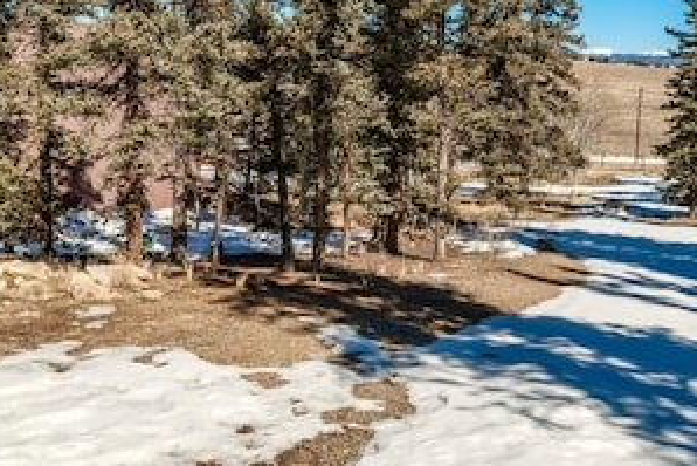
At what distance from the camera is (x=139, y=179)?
14864 mm

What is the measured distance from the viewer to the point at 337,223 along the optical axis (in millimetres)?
27007

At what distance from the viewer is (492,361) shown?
31.4 feet

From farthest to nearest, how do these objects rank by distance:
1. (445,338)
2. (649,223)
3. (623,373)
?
(649,223)
(445,338)
(623,373)

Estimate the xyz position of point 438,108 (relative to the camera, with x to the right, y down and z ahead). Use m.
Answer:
(2.36, -3.30, 18.29)

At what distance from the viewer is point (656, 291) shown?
1597 cm

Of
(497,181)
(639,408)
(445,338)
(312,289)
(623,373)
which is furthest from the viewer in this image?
(497,181)

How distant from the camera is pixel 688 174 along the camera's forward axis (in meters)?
33.0

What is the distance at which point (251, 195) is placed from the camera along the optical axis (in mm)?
23503

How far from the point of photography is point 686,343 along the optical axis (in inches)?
423

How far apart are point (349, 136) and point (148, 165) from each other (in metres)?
4.43

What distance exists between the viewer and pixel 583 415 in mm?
7242

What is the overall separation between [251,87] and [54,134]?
4679 mm

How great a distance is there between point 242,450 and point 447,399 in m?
2.51

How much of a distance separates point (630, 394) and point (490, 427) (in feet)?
6.74

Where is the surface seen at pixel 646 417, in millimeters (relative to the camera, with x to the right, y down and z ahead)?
(2939, 1799, 7198)

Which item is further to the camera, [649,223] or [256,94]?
[649,223]

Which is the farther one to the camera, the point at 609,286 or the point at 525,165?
the point at 525,165

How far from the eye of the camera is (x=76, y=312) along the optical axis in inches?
455

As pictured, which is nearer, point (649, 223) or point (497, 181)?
point (497, 181)

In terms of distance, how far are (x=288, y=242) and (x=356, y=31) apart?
5161 millimetres

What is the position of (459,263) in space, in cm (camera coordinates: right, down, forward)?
(290, 74, 1860)

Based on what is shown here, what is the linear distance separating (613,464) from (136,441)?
4158 millimetres
